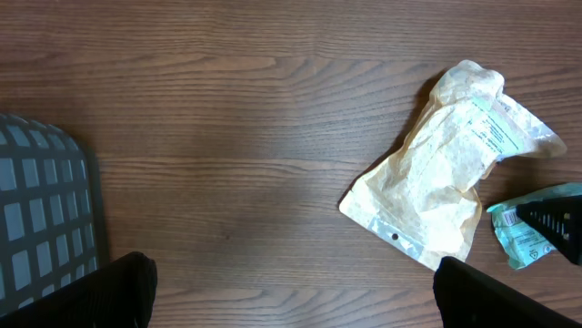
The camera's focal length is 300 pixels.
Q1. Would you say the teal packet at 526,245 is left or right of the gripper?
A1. Right.

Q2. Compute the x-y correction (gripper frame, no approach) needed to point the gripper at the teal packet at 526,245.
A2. Right 276mm, then down 165mm.

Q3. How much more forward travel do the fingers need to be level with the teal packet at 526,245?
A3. 198mm.

